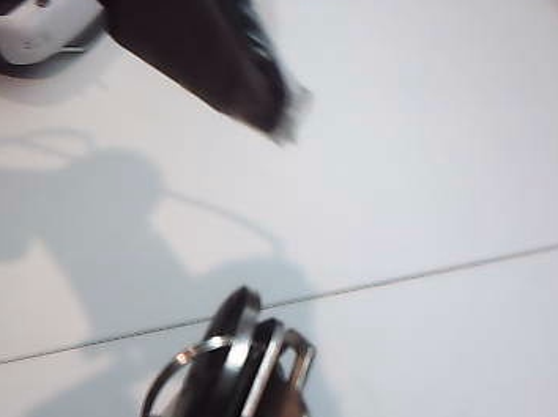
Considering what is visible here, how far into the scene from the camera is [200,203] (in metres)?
0.503

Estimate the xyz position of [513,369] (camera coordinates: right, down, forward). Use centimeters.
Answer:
(13.8, 9.5, 43.0)

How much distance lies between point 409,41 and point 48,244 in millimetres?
342

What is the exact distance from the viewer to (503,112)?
0.569 meters

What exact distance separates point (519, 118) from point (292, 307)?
0.245 m

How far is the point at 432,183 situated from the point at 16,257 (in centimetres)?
29.3

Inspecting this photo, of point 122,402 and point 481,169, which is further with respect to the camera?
point 481,169

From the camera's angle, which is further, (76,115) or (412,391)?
(76,115)

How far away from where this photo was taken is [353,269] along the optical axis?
47.1 centimetres

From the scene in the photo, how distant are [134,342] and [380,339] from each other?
0.151 m

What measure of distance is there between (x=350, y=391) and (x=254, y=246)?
119mm

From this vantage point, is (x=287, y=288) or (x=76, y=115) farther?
(x=76, y=115)

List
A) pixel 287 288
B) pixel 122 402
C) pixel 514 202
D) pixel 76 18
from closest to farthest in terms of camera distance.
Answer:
pixel 122 402, pixel 287 288, pixel 514 202, pixel 76 18

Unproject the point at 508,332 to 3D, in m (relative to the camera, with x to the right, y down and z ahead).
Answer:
(0.140, 0.077, 0.446)

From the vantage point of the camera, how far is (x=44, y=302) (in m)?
0.447

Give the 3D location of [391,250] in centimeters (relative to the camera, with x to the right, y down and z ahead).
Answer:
(7.5, 2.9, 48.2)

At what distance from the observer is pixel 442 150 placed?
543 mm

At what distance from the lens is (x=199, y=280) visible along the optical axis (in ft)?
1.514

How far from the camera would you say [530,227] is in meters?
0.498

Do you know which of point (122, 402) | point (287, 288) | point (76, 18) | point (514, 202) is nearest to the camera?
point (122, 402)

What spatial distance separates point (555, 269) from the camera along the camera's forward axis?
0.477m

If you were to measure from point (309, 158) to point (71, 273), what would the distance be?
191 mm

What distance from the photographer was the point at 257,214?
0.499 meters
